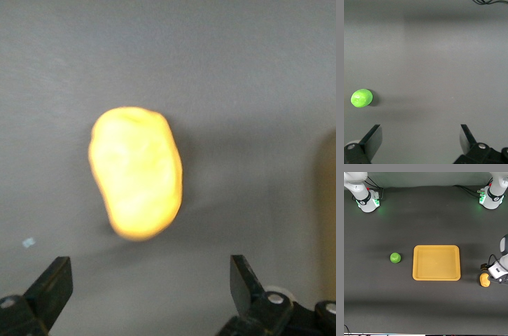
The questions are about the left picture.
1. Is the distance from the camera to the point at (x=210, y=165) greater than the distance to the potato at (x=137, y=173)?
yes
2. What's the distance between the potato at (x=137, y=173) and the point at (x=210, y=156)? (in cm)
about 7 centimeters
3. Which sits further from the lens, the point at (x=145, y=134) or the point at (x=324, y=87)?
the point at (x=324, y=87)
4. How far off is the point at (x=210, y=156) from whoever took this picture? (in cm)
about 22 centimeters
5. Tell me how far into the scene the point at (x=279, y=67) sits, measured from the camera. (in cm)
about 21 centimeters
